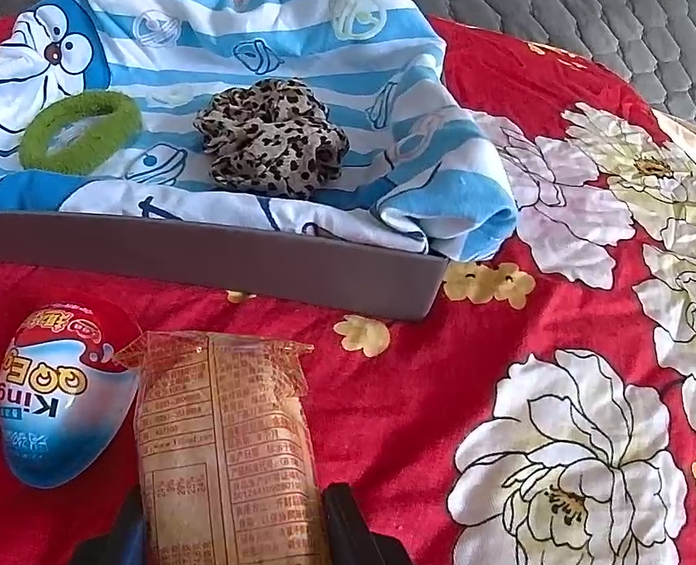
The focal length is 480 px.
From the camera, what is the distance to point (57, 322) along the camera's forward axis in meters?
0.129

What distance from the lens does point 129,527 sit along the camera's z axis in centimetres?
8.1

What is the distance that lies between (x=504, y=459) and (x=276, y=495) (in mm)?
95

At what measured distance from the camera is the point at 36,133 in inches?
9.10

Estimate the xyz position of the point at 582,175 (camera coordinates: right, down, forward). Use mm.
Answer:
(153, -74, 277)

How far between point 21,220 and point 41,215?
0.044 ft

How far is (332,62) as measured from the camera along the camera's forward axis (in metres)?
0.304

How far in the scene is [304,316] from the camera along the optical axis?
0.619 ft

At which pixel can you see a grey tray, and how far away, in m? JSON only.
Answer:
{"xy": [169, 251], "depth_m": 0.180}

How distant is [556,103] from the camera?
1.111ft

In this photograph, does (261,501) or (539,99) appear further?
(539,99)

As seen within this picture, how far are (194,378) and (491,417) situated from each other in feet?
0.345

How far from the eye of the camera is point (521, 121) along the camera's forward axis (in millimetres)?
313

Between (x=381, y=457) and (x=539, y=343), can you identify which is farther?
(x=539, y=343)

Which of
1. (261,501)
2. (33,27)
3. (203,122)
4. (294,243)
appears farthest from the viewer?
(33,27)

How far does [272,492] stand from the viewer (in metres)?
0.089

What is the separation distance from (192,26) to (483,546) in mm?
355

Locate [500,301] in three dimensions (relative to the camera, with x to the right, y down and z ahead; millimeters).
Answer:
(64, 6, 194)
